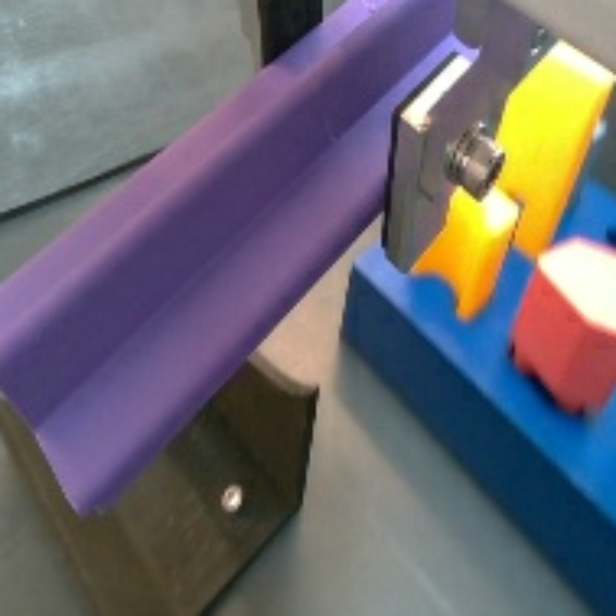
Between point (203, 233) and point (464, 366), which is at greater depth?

point (464, 366)

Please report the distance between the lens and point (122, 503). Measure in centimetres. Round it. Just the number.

26

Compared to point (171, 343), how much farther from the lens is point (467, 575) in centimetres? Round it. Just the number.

15

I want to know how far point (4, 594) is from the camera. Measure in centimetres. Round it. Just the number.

24

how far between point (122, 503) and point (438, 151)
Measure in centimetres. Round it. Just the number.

22

